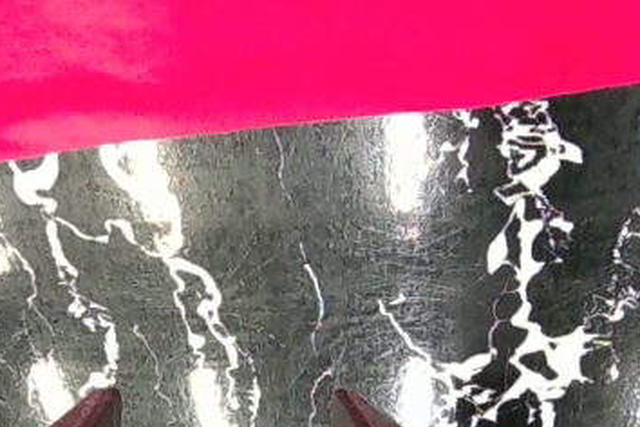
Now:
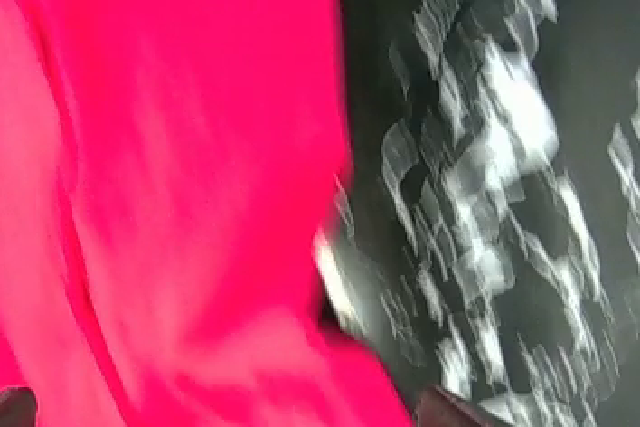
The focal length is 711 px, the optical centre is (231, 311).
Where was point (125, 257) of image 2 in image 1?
out of view
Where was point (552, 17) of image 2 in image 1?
out of view
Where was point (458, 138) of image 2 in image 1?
out of view
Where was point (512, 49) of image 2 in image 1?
out of view
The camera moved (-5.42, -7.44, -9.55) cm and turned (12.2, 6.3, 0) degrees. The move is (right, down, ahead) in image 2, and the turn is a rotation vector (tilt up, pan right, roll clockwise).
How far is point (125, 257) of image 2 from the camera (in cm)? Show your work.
Same point in image 1: out of view, so can't triangulate
Estimated depth ≈ 30.4 cm
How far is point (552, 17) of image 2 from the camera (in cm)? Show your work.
Same point in image 1: out of view, so can't triangulate
Estimated depth ≈ 25.9 cm
